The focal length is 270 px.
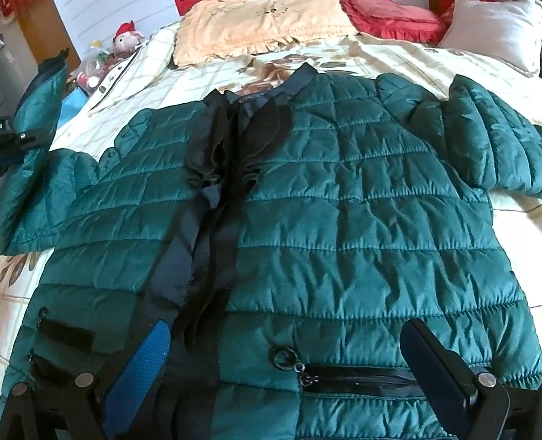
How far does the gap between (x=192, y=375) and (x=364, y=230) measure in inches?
5.64

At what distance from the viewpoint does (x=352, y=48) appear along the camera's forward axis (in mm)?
516

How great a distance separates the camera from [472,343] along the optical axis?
4.30 inches

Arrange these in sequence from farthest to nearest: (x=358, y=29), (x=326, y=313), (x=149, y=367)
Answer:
1. (x=358, y=29)
2. (x=326, y=313)
3. (x=149, y=367)

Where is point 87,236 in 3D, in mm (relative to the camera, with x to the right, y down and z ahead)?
(-189, 13, 236)

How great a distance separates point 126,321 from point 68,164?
29.9 centimetres

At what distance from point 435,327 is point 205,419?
0.136 m

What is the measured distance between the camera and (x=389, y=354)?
120 mm

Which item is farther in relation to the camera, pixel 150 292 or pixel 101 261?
pixel 101 261

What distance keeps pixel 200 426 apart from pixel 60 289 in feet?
0.651

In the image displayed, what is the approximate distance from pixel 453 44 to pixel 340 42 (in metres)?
0.377

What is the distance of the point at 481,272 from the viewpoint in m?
0.133

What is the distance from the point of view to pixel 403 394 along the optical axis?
0.105 metres

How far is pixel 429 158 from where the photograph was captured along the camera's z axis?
0.665 ft

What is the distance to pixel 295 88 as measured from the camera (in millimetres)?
330

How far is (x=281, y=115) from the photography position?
295mm

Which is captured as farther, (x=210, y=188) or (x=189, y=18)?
(x=189, y=18)

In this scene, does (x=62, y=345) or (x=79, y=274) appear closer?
(x=62, y=345)

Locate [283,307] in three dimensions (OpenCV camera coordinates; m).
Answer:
(0.007, 0.050, 0.151)

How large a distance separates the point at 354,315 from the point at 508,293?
0.105 meters

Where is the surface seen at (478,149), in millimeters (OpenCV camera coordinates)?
(172, -64, 175)

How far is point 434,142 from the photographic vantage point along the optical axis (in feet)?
0.684

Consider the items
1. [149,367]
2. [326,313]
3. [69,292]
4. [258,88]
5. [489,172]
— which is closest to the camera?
[149,367]
